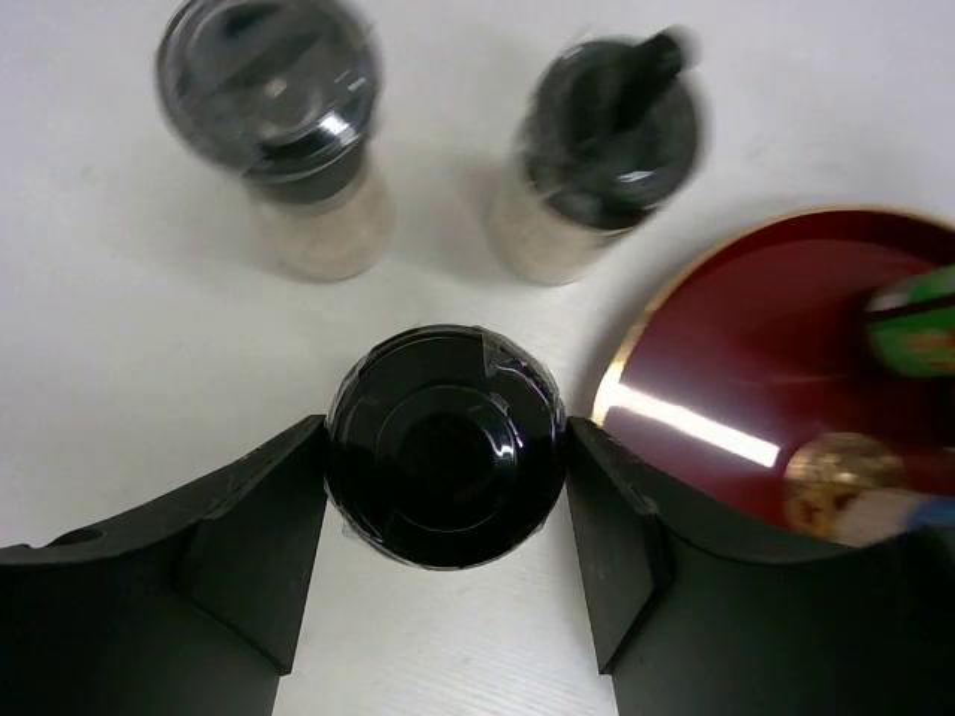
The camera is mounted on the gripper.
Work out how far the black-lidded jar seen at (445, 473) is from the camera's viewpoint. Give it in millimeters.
Measured from the camera, the black-lidded jar seen at (445, 473) is 133 millimeters away.

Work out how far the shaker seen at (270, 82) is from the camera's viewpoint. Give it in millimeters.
Measured from the camera, the shaker seen at (270, 82) is 161 millimeters away.

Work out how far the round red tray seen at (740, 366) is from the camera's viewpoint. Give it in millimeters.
Measured from the camera, the round red tray seen at (740, 366) is 304 millimeters away.

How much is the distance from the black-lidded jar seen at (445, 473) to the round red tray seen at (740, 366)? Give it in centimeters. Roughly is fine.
The 3D distance between the black-lidded jar seen at (445, 473) and the round red tray seen at (740, 366) comes to 23 centimeters.

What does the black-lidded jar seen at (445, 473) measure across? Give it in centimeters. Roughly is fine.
The span of the black-lidded jar seen at (445, 473) from edge to edge is 5 centimeters.

